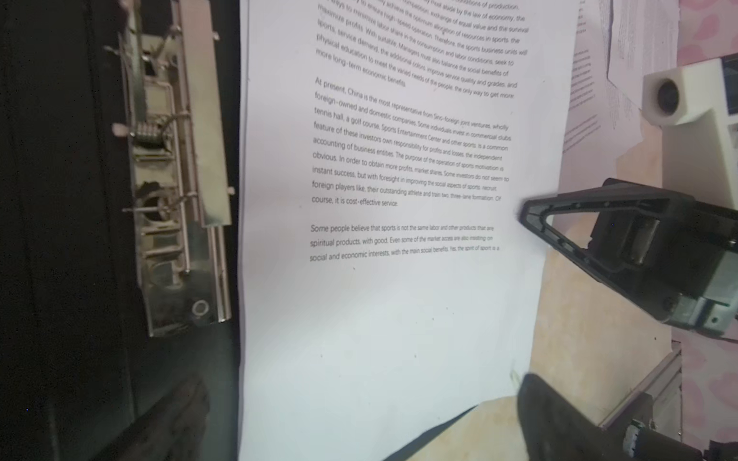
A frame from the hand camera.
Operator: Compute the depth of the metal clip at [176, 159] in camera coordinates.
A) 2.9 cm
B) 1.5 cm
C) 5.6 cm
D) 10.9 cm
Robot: D) 10.9 cm
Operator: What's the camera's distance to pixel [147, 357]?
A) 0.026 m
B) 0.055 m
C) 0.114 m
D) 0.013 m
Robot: C) 0.114 m
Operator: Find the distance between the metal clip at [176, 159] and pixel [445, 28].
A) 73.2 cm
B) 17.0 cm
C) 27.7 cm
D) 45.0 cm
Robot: B) 17.0 cm
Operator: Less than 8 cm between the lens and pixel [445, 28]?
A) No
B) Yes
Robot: A) No
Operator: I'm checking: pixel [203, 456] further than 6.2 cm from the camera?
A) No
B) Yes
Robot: B) Yes
